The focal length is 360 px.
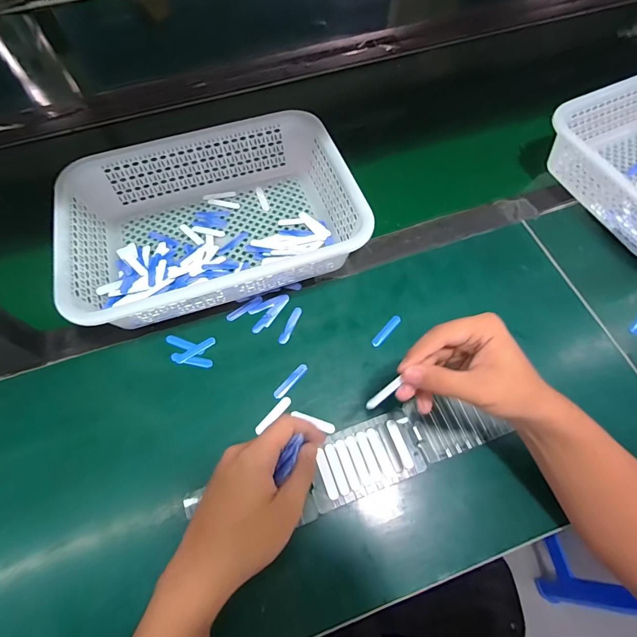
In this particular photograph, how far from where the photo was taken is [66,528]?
0.36 metres

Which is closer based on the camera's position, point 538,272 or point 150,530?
point 150,530

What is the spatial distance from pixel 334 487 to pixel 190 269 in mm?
323

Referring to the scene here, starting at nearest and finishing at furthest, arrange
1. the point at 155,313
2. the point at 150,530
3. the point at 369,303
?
the point at 150,530 < the point at 155,313 < the point at 369,303

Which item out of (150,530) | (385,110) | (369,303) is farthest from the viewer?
(385,110)

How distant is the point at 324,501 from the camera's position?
35.5 centimetres

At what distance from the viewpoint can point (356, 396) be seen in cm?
41.5

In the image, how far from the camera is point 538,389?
296 millimetres

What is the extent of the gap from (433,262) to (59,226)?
0.47 meters

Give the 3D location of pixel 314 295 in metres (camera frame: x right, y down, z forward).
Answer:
(-0.005, -0.030, 0.469)

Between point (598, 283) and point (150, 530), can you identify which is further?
point (598, 283)

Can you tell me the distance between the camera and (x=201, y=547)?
0.820 ft

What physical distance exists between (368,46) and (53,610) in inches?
38.52

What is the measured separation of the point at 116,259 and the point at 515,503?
1.853ft

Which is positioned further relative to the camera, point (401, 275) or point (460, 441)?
point (401, 275)

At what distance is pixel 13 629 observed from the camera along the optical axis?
31.2 cm

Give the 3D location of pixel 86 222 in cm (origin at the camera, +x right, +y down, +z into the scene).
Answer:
(-30.6, -12.5, 47.1)

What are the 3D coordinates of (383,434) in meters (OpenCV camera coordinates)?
(0.070, 0.125, 0.387)

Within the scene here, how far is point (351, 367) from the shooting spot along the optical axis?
0.43 m

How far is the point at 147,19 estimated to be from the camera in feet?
5.86

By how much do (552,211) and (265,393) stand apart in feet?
1.59

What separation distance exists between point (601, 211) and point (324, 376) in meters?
0.46

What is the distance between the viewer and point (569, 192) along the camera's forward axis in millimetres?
552
